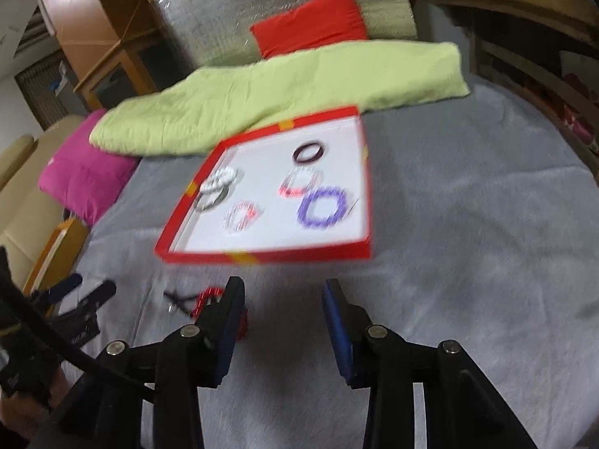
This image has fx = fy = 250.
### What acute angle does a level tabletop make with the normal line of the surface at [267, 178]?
88°

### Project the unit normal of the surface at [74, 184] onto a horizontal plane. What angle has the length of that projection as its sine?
39°

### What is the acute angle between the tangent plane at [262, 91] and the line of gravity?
63°

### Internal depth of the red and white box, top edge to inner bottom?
2.2 centimeters

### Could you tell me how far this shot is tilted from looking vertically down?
45°

